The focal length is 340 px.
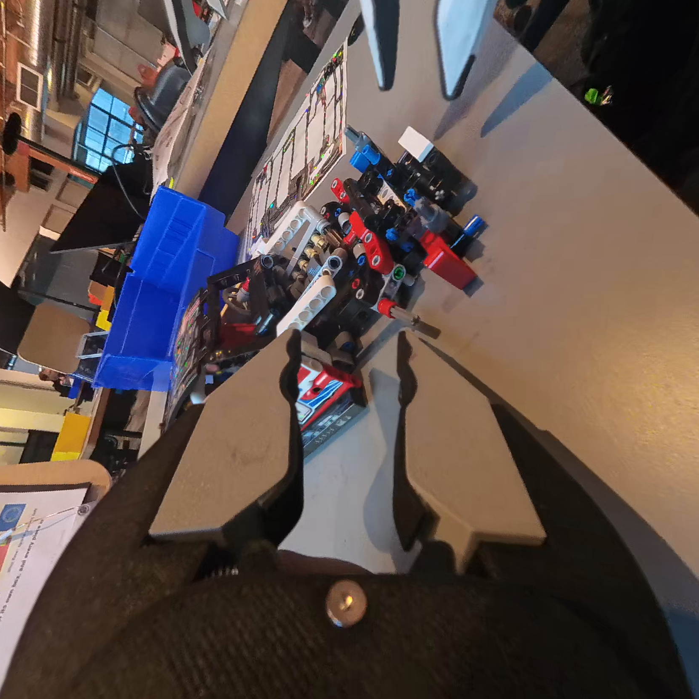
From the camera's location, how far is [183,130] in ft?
1.720

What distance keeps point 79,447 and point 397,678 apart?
208.4 cm

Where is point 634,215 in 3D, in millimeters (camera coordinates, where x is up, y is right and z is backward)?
(39, 83, -102)

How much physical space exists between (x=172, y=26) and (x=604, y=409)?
0.777 metres

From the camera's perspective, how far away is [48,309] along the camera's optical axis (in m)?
1.708

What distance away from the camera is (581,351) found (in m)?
0.102

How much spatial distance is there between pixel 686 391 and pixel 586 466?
2.9cm

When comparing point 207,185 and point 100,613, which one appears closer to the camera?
point 100,613

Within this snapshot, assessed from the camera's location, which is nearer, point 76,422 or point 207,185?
point 207,185

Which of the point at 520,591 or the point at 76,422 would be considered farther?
the point at 76,422

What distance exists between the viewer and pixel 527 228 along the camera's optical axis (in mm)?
128

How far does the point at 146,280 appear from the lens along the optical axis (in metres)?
0.623

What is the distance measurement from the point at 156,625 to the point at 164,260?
1.971 ft

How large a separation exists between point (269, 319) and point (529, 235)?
0.385 feet

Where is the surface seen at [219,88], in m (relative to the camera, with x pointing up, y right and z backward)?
(0.300, -0.152, -0.411)

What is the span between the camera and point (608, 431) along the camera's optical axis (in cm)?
9.1

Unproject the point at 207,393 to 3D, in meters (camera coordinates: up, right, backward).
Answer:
(-0.023, -0.073, -0.173)

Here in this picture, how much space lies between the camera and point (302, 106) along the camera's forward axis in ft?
1.266

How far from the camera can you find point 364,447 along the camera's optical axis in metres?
0.163

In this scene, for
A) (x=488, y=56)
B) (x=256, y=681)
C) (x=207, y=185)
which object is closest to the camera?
(x=256, y=681)

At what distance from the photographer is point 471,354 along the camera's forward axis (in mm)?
131

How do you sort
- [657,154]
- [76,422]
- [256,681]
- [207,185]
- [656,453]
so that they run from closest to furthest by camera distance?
[256,681]
[656,453]
[207,185]
[657,154]
[76,422]

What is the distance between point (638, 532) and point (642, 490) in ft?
0.033
